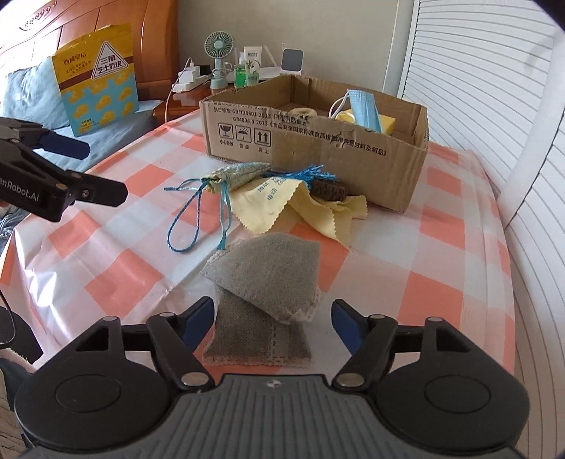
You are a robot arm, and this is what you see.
[INFO] which farther the spot at column 165, row 325 or the spot at column 257, row 50: the spot at column 257, row 50
[INFO] the spot at column 470, row 307 distance from viewpoint: 6.8 in
[INFO] distant one of the spot at column 431, row 45, the spot at column 427, row 401: the spot at column 431, row 45
[INFO] the spot at column 221, row 364 camera distance: 5.8 in
[INFO] sensor-to-spot at column 291, row 197 distance: 8.2 in
[INFO] distance the spot at column 427, row 401 to the spot at column 470, row 307: 7.2 in
[INFO] measured distance the spot at column 431, row 45 to the spot at column 291, row 197: 31.6 in
[INFO] direct distance the spot at column 221, row 364–the spot at column 257, row 50: 31.2 in
